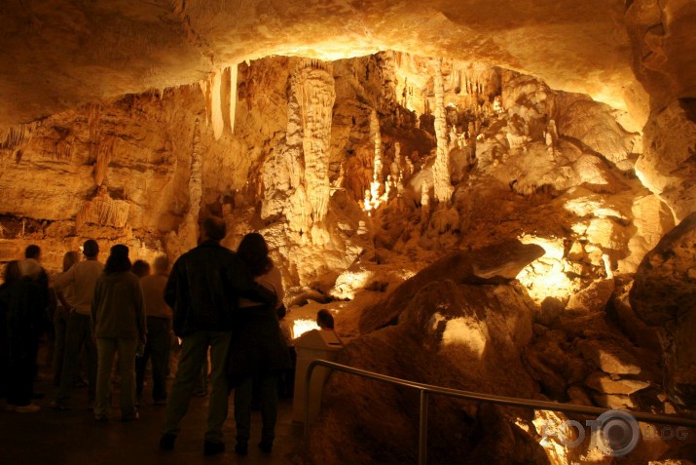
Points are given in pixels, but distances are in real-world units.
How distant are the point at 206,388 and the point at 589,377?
6.12m

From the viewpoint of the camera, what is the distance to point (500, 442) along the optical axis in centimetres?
436

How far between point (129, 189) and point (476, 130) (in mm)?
12632

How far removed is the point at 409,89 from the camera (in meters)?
24.7

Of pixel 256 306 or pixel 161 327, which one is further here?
pixel 161 327

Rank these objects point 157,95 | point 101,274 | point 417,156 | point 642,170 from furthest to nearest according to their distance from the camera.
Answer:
point 417,156
point 157,95
point 642,170
point 101,274

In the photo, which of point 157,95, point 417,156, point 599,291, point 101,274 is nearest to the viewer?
point 101,274

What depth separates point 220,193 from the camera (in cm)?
1936

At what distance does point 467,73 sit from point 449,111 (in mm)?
1854

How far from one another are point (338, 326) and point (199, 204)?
7.94 m

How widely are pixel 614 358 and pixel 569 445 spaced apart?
1954 millimetres

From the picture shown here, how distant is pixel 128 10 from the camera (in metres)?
4.87

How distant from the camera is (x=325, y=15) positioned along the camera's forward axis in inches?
201

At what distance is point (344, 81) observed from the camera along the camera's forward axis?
21.2m

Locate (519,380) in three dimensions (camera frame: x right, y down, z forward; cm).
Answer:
(265, 229, 794)

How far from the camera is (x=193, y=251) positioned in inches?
133

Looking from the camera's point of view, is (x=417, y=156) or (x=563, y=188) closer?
(x=563, y=188)

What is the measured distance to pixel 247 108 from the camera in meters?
17.3

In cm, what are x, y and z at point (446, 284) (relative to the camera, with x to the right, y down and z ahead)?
(141, 74, 736)

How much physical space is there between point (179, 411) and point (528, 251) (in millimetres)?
6526

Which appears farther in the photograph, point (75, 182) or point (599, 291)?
point (75, 182)

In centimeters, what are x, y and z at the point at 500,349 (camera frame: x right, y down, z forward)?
(242, 185, 812)

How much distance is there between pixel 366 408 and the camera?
4.33 metres
